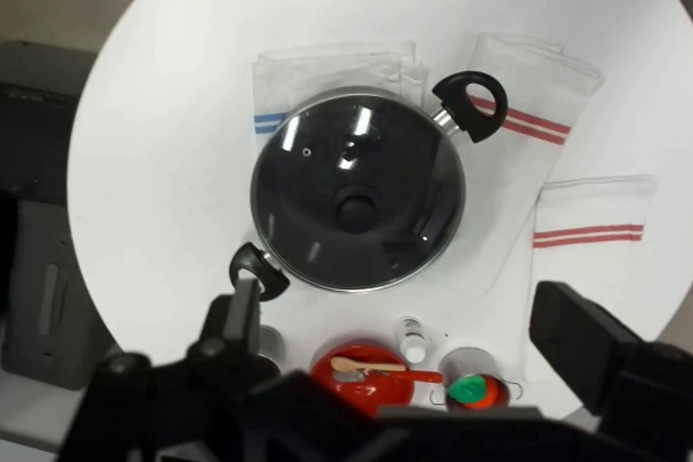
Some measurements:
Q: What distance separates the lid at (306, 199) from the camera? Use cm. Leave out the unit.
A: 59.7
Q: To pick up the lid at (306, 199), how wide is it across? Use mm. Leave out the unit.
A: 242
